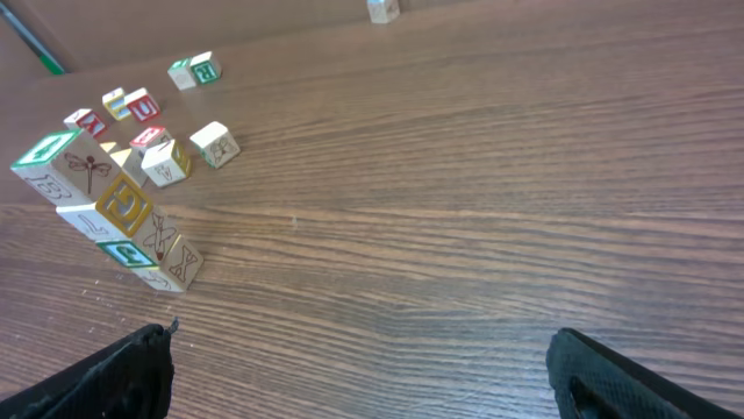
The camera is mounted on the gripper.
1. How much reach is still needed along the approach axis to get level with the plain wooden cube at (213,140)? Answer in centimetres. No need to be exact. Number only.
27
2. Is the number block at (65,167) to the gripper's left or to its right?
left
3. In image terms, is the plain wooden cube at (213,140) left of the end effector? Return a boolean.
True
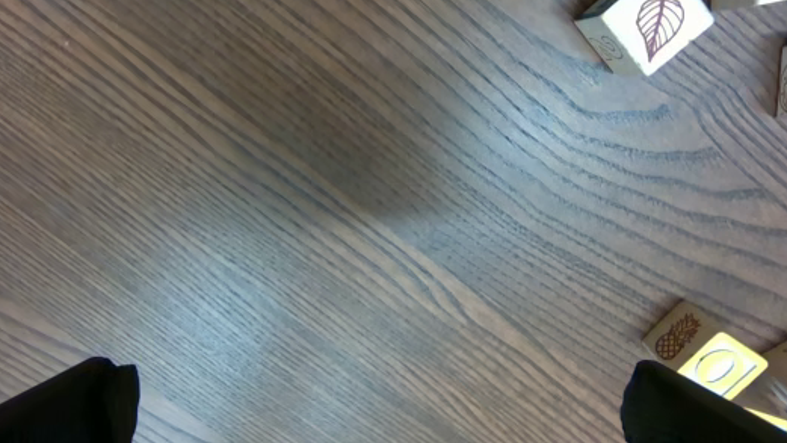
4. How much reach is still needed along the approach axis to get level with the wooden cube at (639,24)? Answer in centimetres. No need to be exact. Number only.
12
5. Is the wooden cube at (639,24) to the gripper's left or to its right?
right
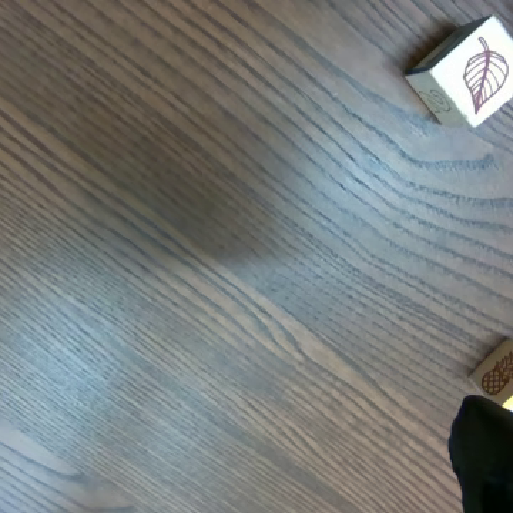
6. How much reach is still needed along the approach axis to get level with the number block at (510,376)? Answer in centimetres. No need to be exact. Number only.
11
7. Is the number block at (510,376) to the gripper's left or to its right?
right
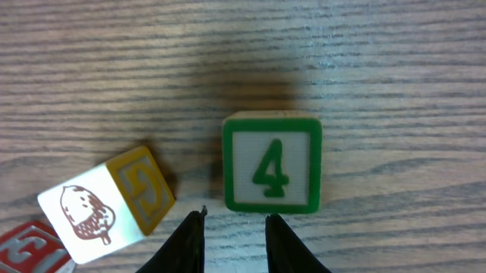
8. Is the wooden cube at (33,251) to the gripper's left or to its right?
left
